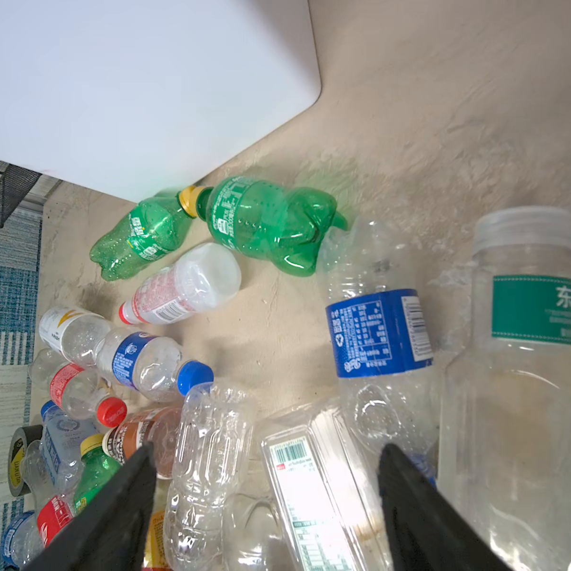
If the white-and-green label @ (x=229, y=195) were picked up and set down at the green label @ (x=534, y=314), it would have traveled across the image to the right.
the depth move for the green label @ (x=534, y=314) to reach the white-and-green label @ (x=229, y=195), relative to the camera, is farther
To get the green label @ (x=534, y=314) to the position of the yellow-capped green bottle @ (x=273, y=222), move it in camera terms 112 millimetres to the left, 53 millimetres up and 90 millimetres forward.
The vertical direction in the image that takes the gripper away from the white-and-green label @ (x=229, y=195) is down.
